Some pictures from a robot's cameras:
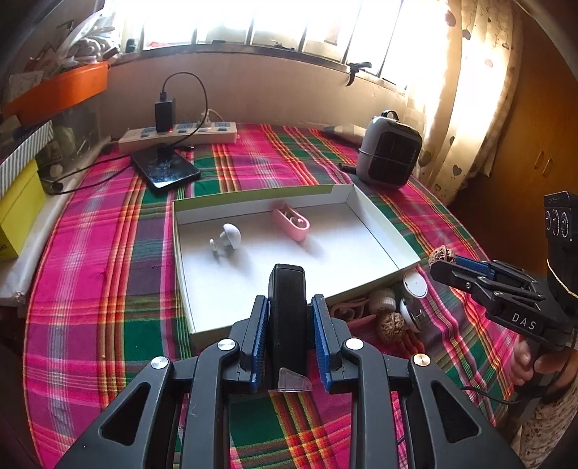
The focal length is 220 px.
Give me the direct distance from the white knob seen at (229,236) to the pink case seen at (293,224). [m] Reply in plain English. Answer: That's roughly 0.071 m.
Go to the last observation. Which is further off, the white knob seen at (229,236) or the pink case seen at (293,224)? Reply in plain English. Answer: The pink case, I'd say.
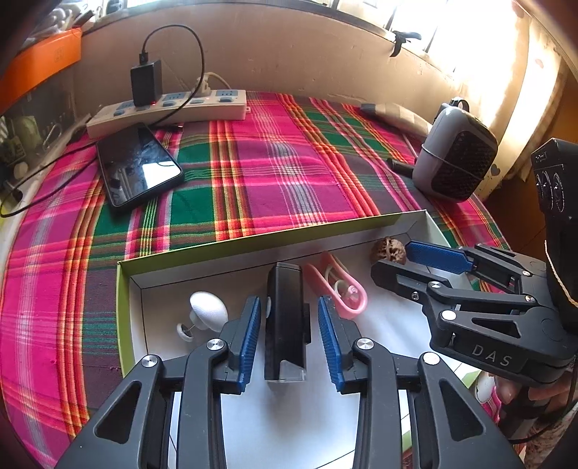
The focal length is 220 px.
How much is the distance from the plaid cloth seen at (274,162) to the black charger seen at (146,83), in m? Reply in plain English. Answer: It's about 0.224 m.
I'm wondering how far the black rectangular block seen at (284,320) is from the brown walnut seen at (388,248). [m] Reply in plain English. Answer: Estimated: 0.094 m.
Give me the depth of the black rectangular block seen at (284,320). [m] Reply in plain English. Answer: 0.107 m or so.
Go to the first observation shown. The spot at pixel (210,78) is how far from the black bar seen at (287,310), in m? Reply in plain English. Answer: They're about 0.573 m apart.
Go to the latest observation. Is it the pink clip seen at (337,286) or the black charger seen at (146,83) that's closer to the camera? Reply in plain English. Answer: The pink clip sits closer.
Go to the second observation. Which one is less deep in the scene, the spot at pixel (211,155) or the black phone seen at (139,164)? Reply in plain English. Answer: It looks like the black phone seen at (139,164) is nearer.
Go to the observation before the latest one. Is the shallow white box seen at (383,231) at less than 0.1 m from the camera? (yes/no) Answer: No
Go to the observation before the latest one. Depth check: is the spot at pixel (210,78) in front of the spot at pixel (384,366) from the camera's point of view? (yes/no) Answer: No
